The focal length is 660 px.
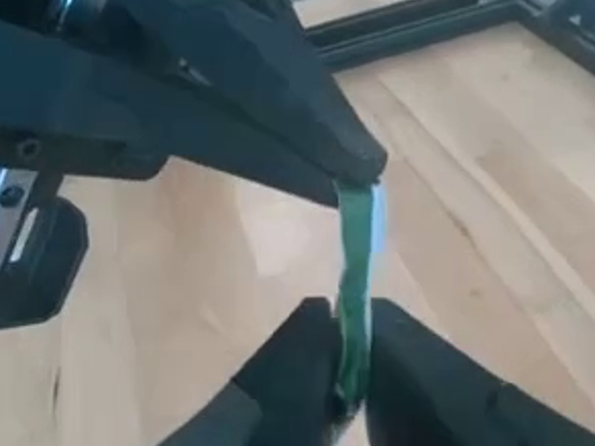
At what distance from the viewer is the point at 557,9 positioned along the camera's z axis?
2.073 feet

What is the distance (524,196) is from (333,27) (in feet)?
1.03

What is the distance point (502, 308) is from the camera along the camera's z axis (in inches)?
16.04

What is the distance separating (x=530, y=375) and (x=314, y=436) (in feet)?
1.11

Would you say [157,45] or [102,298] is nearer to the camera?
[157,45]

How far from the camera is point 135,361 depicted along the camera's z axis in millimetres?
419

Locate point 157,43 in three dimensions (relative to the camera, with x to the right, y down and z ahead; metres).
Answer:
(-0.025, -0.033, 0.120)

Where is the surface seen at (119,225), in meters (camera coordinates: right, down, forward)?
(-0.144, 0.002, 0.530)

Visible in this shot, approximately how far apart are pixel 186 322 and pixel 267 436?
0.39 m

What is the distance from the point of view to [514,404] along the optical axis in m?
0.07

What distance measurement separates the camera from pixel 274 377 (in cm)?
7.3

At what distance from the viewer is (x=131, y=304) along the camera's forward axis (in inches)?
18.07

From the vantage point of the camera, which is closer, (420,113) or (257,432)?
(257,432)

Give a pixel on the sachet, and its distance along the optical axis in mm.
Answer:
[355, 206], 103 mm

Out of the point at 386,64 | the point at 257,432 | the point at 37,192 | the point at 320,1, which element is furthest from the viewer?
the point at 320,1

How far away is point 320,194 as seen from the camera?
11.0 cm

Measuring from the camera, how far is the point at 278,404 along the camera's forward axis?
6.7 cm

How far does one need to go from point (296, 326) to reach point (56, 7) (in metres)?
0.09
